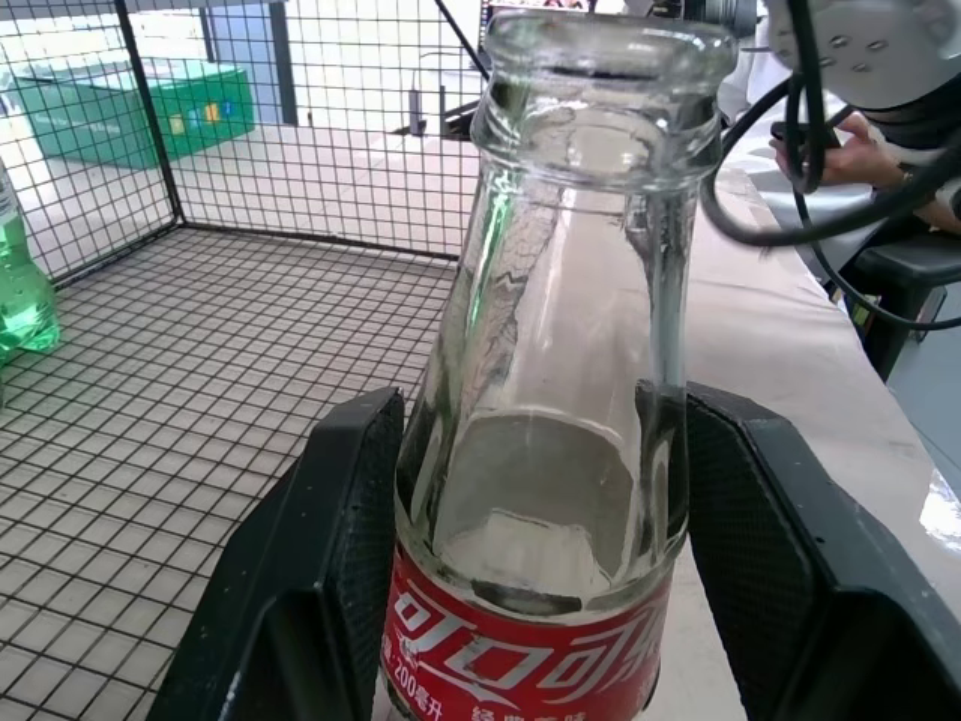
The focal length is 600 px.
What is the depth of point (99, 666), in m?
0.172
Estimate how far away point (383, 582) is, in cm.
8.9
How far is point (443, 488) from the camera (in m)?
0.087
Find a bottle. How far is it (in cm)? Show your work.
Pixel: (556, 607)
Endpoints: (430, 359), (684, 385)
Span in the image = √((684 − 430)² + (385 − 359)²) = 255 px
Real span ≈ 3.7 cm
Distance from the camera = focal length × real span / span in the image = 600 × 3.7 / 255 = 8.7 cm
